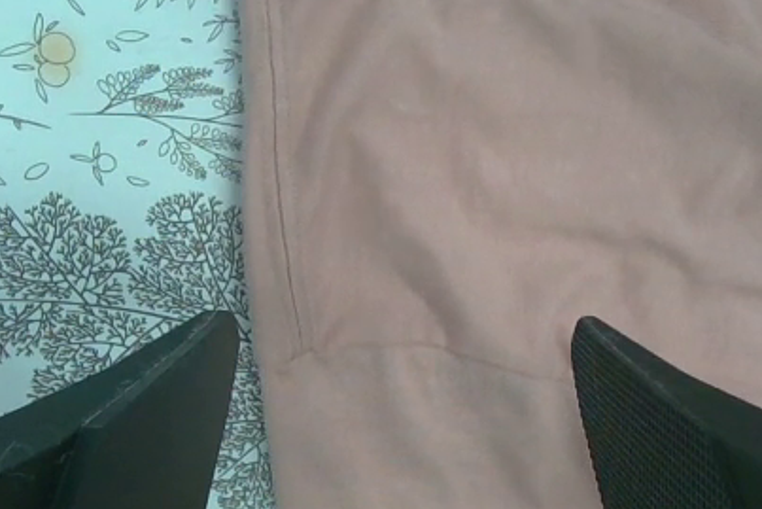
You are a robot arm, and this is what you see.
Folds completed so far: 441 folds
Prompt: hmm, the spot at (458, 362)... left of my hand or right?
Response: right

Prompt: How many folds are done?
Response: So far, 441 folds have been completed.

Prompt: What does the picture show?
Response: It shows a pink piece of cloth lying on a pale blue, plant-patterned surface, with two dark gripper fingers at the lower corners.

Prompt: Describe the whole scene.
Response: A piece of dusty pink fabric with visible seams lies over a pale blue surface printed with dark plant drawings. The fabric has some soft wrinkles and covers most of the view. Two dark gripper fingers reach in from the lower left and lower right corners.

Prompt: Going 30 mm along the direction the fingers point: short of the spot at (458, 362) still?
Response: yep

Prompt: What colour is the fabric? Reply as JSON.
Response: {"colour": "dusty pink"}

